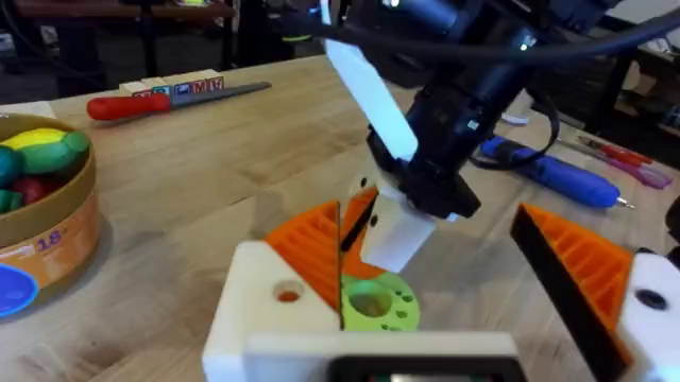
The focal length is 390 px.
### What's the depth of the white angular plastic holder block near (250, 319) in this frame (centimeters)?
Depth: 10.0 centimeters.

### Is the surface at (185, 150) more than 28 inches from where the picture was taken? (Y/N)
N

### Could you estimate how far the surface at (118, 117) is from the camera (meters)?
The surface at (118, 117) sits about 0.507 meters away.

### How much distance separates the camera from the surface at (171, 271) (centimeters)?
About 34.0 centimeters from the camera.

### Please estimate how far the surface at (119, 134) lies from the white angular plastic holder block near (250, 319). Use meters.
Close to 0.482 meters.

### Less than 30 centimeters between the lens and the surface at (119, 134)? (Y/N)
N

